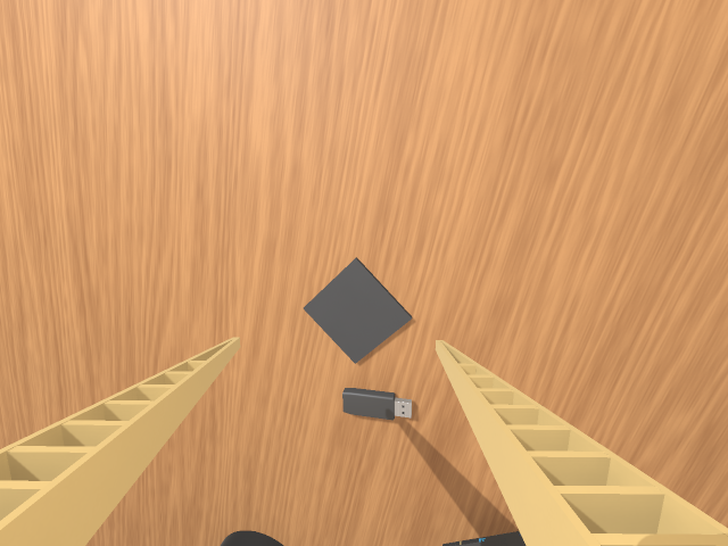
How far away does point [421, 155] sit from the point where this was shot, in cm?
19.3 cm
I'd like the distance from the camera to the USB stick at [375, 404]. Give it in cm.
23.2 cm
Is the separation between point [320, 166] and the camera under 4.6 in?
nope
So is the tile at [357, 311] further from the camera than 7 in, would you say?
yep
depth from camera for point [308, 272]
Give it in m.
0.228 m
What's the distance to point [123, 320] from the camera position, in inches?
11.0 in
